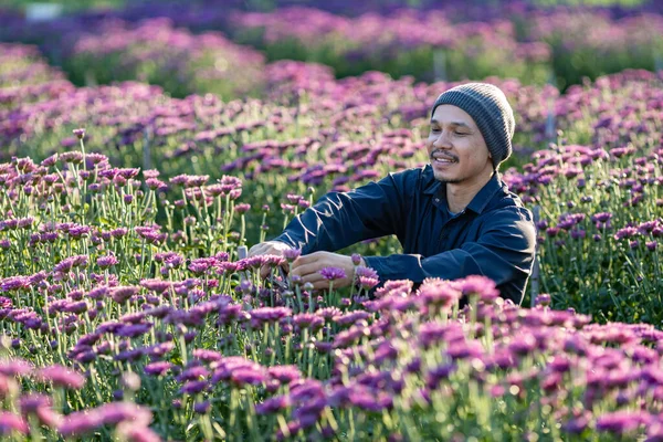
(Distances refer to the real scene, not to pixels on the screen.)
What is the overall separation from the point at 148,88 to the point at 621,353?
53.7ft

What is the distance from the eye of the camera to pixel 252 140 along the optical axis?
1473cm

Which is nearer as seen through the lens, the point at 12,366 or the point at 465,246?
the point at 12,366

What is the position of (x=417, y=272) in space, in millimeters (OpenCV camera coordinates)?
(328, 197, 7243)

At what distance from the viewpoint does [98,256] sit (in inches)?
324

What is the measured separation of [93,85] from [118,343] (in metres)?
20.1

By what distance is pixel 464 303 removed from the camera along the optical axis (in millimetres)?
7841

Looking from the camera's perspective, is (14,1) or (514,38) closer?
(514,38)

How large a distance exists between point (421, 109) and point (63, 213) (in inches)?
292

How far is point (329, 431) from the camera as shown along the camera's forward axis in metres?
5.14

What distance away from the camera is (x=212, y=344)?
716cm

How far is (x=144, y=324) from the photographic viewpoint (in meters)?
5.70

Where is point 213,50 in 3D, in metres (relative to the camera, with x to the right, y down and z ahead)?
(-1.86, -2.70, 29.90)

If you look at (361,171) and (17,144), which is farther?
(17,144)

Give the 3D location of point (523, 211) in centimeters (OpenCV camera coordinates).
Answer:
(79, -4, 785)

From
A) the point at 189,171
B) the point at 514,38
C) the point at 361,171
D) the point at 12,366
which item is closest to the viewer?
the point at 12,366

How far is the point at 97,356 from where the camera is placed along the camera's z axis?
576 cm

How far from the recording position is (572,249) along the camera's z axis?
9.67 meters

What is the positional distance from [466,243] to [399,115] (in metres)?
8.77

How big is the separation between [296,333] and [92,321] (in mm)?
770

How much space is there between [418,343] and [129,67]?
80.7 ft

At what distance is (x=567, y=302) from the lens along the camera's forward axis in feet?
31.4

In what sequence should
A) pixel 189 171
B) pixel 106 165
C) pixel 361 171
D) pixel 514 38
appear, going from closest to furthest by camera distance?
pixel 106 165
pixel 361 171
pixel 189 171
pixel 514 38
